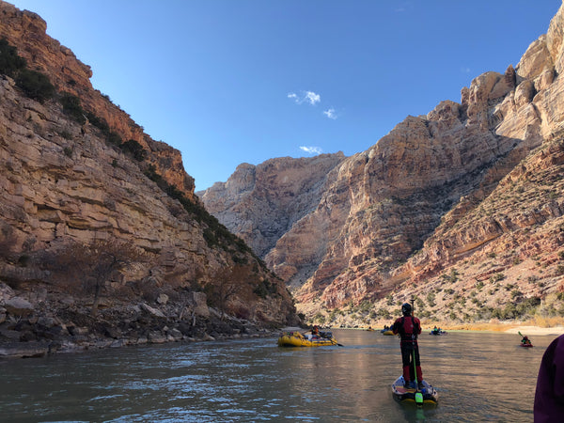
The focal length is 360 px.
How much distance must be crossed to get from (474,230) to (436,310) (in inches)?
698

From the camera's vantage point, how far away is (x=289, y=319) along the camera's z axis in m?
60.1

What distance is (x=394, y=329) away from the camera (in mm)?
9289

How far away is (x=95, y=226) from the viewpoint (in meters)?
29.9

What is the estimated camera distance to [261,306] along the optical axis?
167 feet

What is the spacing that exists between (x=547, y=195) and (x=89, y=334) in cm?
6716

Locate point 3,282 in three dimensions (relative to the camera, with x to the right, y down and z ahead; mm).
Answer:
(-15315, 3900, 19578)

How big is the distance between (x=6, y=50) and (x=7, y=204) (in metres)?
18.0

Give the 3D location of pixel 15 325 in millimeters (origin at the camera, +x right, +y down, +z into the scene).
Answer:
(-12154, 5209, 16250)

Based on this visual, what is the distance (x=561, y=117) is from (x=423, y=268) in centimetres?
3978

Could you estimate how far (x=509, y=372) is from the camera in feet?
41.7

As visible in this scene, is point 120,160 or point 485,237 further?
point 485,237

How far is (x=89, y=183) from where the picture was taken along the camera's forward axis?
98.5 feet

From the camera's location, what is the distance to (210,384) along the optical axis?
10891 mm

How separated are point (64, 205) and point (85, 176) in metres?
3.17

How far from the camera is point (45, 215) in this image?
2662 cm

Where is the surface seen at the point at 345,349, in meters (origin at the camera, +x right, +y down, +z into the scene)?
(4.36, 9.46, 24.48)

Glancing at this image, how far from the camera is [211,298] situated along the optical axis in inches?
1577

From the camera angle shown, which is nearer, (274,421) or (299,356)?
(274,421)

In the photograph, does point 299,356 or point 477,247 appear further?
point 477,247

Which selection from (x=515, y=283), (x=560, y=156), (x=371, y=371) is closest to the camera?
(x=371, y=371)

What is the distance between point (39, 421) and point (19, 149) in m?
24.7

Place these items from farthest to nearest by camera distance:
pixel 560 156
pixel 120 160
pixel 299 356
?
pixel 560 156, pixel 120 160, pixel 299 356
